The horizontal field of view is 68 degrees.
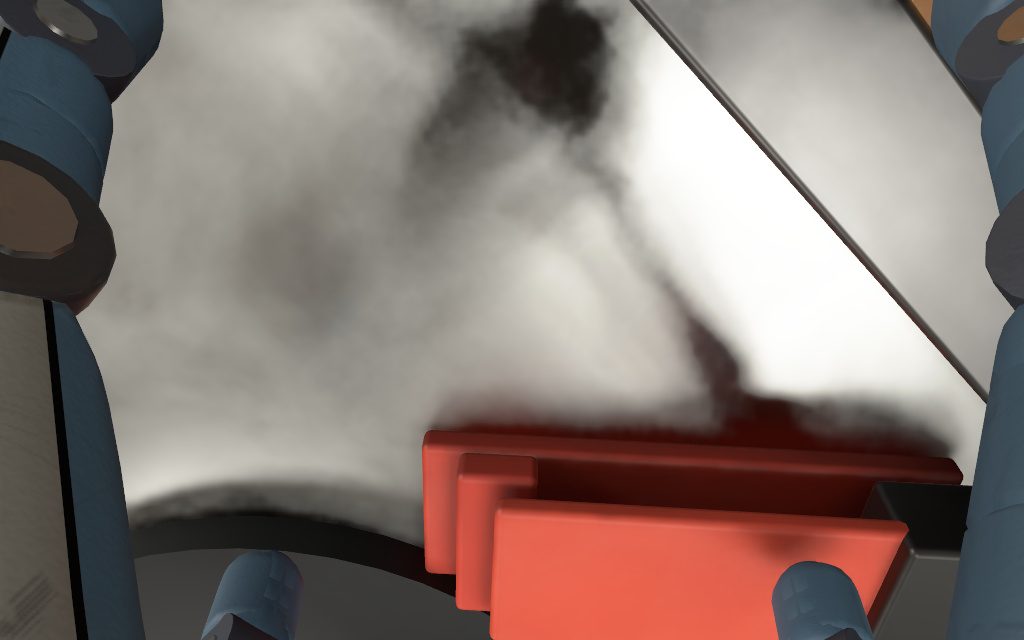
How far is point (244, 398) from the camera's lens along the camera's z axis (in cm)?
19.9

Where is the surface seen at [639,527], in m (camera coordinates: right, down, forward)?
(0.030, 0.049, 0.179)

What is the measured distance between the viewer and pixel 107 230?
6.9 centimetres

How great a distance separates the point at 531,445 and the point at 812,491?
74mm

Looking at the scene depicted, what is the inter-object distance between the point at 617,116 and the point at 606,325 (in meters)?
0.051

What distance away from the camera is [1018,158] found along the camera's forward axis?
0.071 metres

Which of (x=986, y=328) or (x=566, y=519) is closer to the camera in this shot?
(x=986, y=328)

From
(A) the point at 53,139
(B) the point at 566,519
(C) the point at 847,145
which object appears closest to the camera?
(A) the point at 53,139

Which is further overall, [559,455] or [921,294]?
[559,455]

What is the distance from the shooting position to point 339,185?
16.6 centimetres

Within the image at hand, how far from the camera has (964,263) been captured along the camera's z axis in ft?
0.453

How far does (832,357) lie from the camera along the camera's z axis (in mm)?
186

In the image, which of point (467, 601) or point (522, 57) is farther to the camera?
point (467, 601)

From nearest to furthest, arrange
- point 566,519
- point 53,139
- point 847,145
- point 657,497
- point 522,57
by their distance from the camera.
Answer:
point 53,139
point 847,145
point 522,57
point 566,519
point 657,497

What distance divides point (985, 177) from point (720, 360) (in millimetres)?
74

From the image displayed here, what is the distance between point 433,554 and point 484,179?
0.112m

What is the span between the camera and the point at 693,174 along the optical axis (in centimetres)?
16.2

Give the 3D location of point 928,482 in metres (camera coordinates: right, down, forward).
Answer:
(0.107, 0.042, 0.197)

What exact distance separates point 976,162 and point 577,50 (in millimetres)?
73

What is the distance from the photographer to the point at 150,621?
22.6 cm

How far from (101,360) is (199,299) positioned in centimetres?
3.5

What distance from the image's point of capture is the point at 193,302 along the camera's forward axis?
0.183 metres

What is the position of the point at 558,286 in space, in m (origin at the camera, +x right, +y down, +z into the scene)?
(0.011, -0.008, 0.178)
